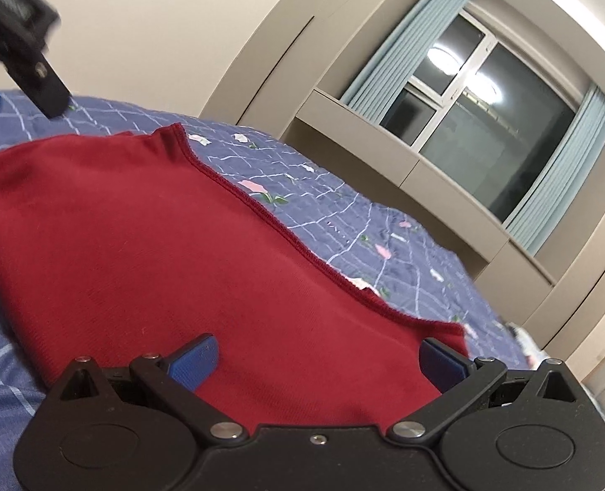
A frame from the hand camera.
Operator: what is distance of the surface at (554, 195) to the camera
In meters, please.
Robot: 1.661 meters
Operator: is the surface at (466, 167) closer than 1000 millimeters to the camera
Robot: No
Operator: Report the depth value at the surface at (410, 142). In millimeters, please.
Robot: 2094 millimeters
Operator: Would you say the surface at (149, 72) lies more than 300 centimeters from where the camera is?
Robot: No
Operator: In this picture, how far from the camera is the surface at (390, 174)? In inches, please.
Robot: 61.4 inches
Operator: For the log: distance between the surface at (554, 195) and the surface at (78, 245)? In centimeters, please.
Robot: 246.2 centimeters
